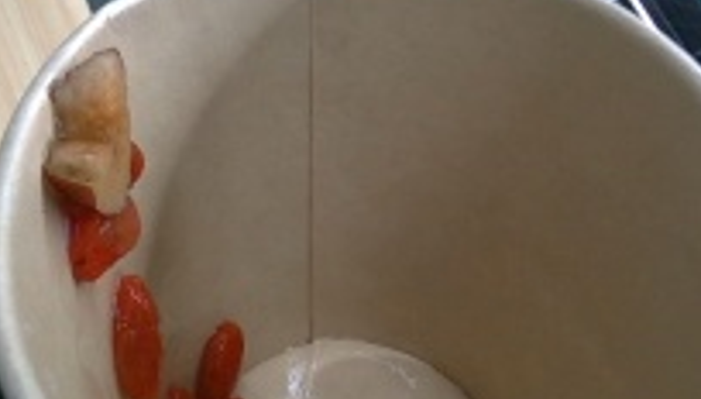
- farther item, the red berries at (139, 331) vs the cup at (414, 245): the cup
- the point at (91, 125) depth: 8.2 cm
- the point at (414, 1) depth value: 10.5 cm
